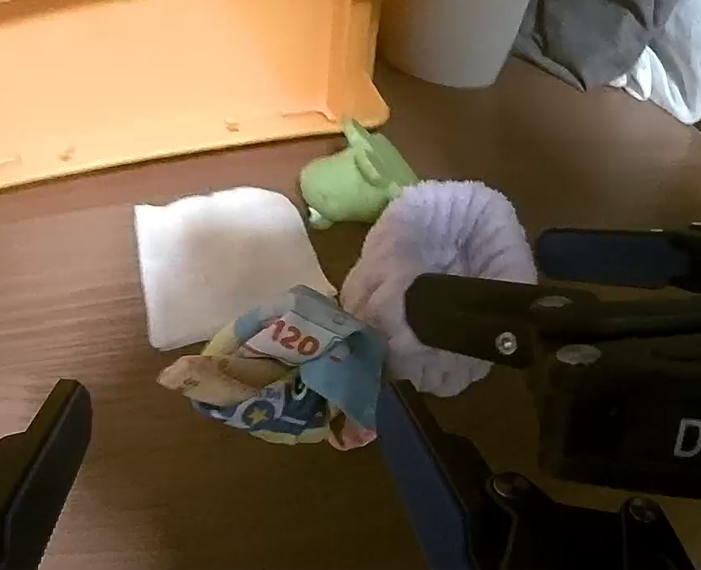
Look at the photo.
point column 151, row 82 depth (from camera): 8.9 in
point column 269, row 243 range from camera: 8.7 in
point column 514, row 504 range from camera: 3.1 in
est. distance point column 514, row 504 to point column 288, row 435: 3.8 in
